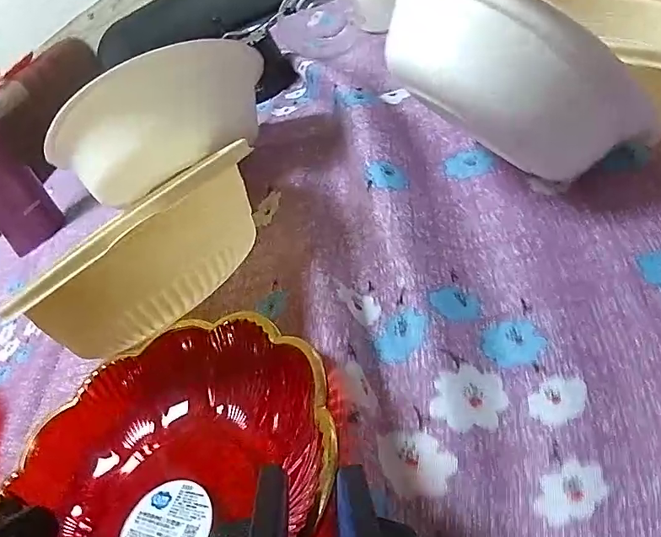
1. Depth estimate for pixel (x=647, y=6), please.
Somewhere near 9.2 inches.
2. Estimate the true distance between pixel (x=417, y=88) and pixel (x=33, y=155).
Looks like 65.6 inches.
3. I'm wondering how far pixel (x=220, y=16) is from pixel (x=647, y=6).
About 58.1 inches apart.
4. What distance separates pixel (x=590, y=373) from pixel (x=610, y=36)?
It's about 8.7 inches.
5. Could you estimate how far pixel (x=33, y=155) is from the camera?
Somewhere near 58.4 inches.
6. How far does the camera sit from pixel (x=610, y=36)?
10.0 inches, roughly.
